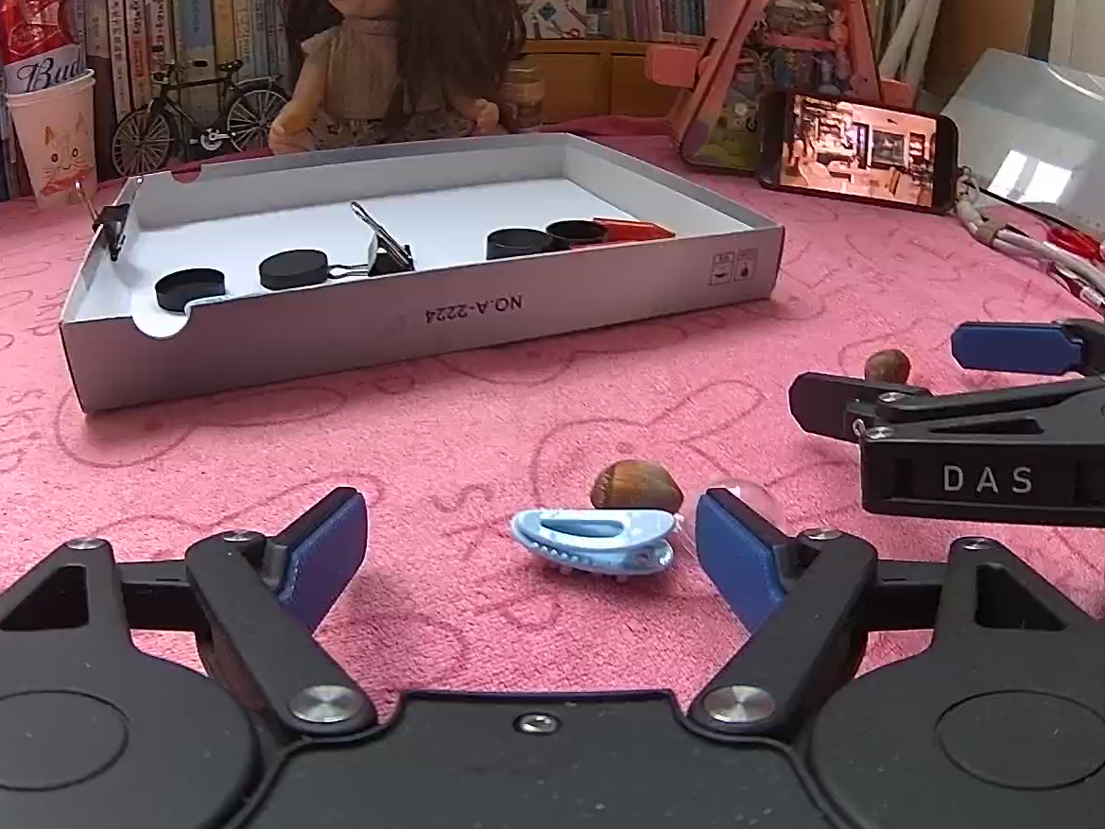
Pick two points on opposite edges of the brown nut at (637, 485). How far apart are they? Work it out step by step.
Actual size: about 2.3 cm
Edges: (593, 482), (680, 488)
Size in pixels = sqrt((680 - 593)^2 + (488 - 482)^2) = 87 px
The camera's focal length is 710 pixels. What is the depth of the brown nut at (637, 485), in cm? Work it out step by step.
Distance from the camera = focal length * actual size / size in pixels = 710 * 2.3 / 87 = 18.8 cm
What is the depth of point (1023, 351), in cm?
21.7
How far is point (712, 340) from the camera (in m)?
0.28
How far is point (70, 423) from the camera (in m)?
0.21
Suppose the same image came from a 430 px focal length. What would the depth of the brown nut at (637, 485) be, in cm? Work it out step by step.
Distance from the camera = focal length * actual size / size in pixels = 430 * 2.3 / 87 = 11.4 cm
